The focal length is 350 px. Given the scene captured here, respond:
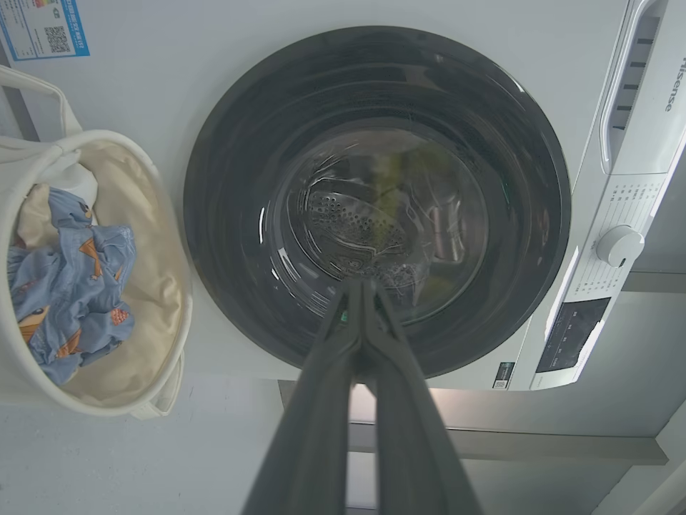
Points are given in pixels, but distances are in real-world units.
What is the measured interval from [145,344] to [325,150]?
35.5cm

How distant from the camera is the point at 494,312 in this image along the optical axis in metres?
0.515

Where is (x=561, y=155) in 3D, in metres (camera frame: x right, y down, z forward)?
(0.235, -0.110, 0.366)

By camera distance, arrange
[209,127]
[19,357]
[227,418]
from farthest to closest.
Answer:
[227,418] → [209,127] → [19,357]

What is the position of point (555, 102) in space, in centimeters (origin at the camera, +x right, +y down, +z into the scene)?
(24.4, -17.9, 38.8)

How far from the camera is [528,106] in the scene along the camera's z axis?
34.1 cm

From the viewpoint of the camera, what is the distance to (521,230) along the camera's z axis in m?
0.446

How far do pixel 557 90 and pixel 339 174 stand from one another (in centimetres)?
28.1

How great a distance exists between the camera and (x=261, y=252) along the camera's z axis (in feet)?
1.683

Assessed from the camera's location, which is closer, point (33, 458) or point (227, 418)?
point (33, 458)

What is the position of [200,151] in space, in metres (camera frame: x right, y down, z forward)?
(-0.163, -0.121, 0.414)

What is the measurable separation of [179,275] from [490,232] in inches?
17.29

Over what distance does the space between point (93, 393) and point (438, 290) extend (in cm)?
46.0

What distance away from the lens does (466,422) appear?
220.2 centimetres

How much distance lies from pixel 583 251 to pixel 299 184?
1.367ft

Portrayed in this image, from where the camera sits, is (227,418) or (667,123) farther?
(227,418)

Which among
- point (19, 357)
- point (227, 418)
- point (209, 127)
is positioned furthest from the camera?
point (227, 418)

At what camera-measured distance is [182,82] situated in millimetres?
405

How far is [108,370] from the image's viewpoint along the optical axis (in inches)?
18.25

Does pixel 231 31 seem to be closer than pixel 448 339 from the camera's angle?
Yes

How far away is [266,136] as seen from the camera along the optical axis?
1.352 ft

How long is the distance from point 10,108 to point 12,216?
297 millimetres

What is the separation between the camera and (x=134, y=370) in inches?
18.55
